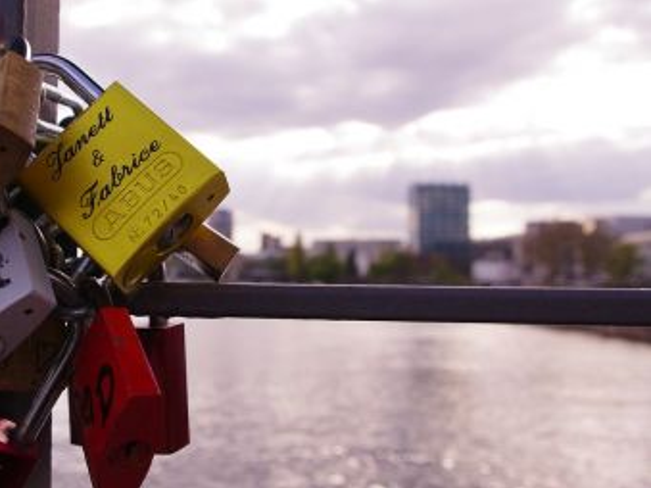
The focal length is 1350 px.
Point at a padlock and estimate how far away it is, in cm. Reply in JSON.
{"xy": [121, 181], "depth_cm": 37.2}
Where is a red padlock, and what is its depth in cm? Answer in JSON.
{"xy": [116, 408], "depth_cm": 34.2}
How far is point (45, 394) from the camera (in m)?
0.390
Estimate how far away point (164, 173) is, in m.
0.366
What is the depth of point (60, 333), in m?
0.398
